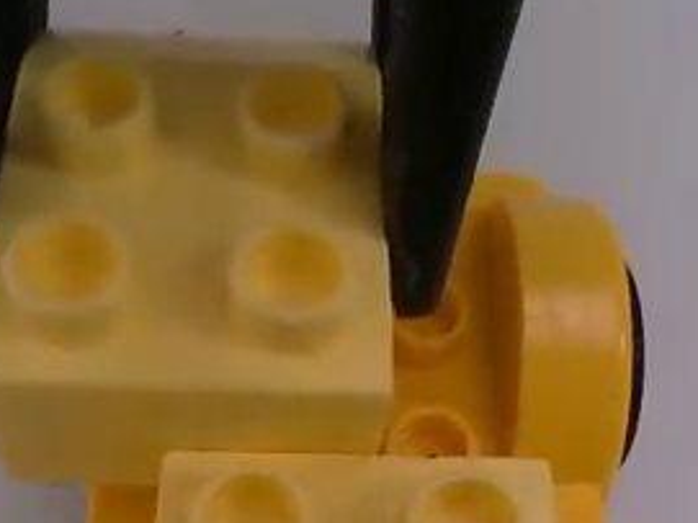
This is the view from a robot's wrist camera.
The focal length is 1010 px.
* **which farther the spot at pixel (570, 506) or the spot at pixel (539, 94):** the spot at pixel (539, 94)
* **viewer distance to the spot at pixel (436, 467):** 0.080 m
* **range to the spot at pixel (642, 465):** 0.127 m
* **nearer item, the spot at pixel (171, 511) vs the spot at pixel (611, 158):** the spot at pixel (171, 511)
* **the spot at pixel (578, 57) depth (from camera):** 0.172 m
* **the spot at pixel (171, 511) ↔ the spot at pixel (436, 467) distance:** 0.021 m
